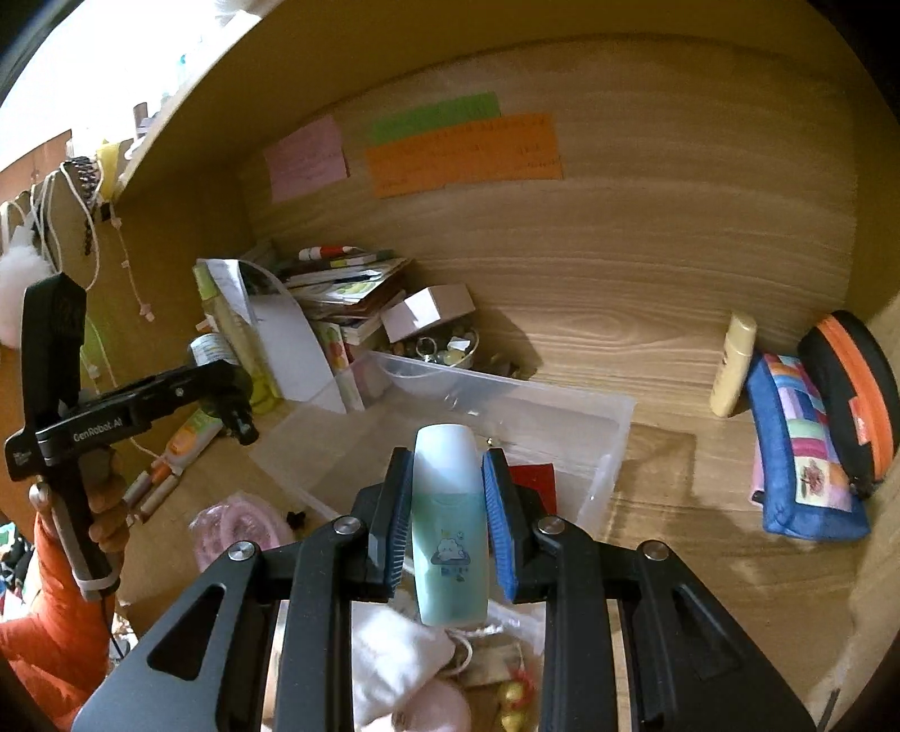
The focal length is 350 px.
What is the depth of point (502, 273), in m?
0.347
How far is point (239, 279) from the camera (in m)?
0.261
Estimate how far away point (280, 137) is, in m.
0.346
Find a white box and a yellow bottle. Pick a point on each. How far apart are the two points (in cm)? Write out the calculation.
White box: pixel (442, 303), depth ≈ 33.2 cm
Yellow bottle: pixel (226, 321), depth ≈ 36.4 cm
Difference in the image plane ≈ 26.6 cm
Depth difference = 36.4 − 33.2 = 3.2 cm
Distance = √(difference in the image plane² + depth difference²) = √(26.6² + 3.2²) = 26.8 cm
